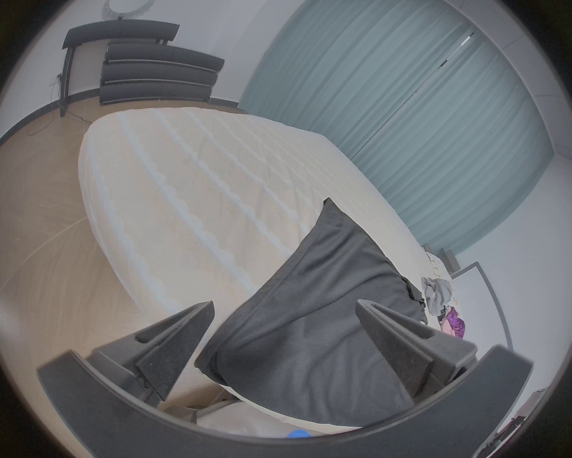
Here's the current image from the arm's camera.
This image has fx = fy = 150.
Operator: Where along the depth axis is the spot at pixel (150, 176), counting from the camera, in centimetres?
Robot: Maybe 16.1 centimetres.
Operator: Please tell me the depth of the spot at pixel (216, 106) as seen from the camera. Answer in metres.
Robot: That's 1.465 metres.
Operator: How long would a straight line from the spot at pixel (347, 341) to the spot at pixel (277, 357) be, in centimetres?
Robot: 11.5 centimetres or so.
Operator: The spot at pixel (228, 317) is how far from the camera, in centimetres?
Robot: It's 13.0 centimetres away.
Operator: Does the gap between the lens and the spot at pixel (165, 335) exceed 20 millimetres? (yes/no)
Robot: Yes
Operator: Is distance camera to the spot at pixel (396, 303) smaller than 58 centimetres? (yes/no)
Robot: Yes
